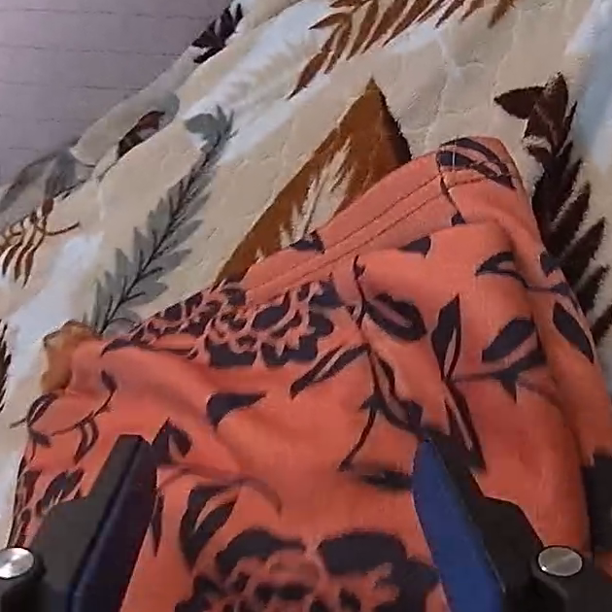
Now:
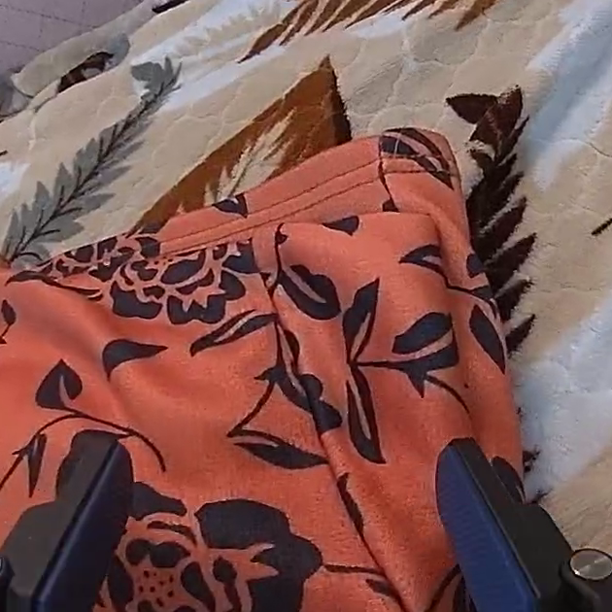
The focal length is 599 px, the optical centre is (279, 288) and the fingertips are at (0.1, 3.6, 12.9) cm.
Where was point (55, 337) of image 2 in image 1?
[158, 398]
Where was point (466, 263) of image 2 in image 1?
[540, 263]
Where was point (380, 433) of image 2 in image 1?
[482, 445]
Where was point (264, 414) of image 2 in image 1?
[370, 444]
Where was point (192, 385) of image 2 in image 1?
[297, 426]
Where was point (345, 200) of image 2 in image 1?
[414, 221]
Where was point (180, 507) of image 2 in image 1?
[300, 546]
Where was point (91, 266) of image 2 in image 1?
[182, 324]
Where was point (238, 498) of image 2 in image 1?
[355, 529]
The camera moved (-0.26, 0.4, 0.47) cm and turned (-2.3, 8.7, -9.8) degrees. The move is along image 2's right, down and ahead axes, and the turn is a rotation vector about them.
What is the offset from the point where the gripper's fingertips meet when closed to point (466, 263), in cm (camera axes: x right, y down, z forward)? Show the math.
In image 1: (540, 263)
Lens distortion: too large to triangulate
Depth ≈ 16.4 cm
Right of the camera ≈ 5.3 cm
Down from the camera ≈ -0.7 cm
From the fingertips = (right, down, depth) - fingertips = (5.3, -0.7, 16.4) - (0.1, 3.6, 12.9) = (5.2, -4.3, 3.5) cm
Between the fingers? no
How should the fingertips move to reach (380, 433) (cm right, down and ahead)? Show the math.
In image 1: (482, 445)
Lens distortion: too large to triangulate
Depth ≈ 13.7 cm
Right of the camera = (x - centre x) * depth / focal length = (380 - 279) * 13.7 / 599 = 2.3 cm
Down from the camera = (y - centre y) * depth / focal length = (433 - 288) * 13.7 / 599 = 3.3 cm
From the fingertips = (right, down, depth) - fingertips = (2.3, 3.3, 13.7) - (0.1, 3.6, 12.9) = (2.2, -0.3, 0.8) cm
Between the fingers? maybe
